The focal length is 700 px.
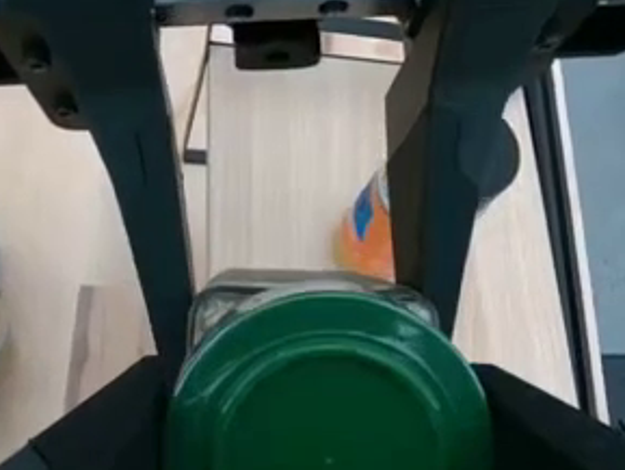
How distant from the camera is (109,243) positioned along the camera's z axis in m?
0.496

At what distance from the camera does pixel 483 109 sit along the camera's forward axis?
136mm

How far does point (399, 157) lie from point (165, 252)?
5.8 centimetres

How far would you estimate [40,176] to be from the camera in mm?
502

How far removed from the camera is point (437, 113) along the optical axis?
0.444 feet

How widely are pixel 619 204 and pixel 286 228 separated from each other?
4.701 ft

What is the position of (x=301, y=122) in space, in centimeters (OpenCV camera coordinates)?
(-0.7, -6.3, 40.1)

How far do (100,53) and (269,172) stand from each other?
261 millimetres

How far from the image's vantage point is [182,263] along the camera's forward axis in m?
0.127

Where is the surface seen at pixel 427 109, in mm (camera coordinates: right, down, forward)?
(21, -24, 137)

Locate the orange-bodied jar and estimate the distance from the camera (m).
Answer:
[368,230], 0.332 m

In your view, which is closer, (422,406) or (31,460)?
(31,460)

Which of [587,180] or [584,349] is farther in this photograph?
[587,180]

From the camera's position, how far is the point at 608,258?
1554 mm

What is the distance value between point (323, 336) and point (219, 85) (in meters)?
0.328

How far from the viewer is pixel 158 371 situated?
97 mm

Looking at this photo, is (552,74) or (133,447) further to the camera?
(552,74)

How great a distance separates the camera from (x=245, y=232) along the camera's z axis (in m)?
0.365
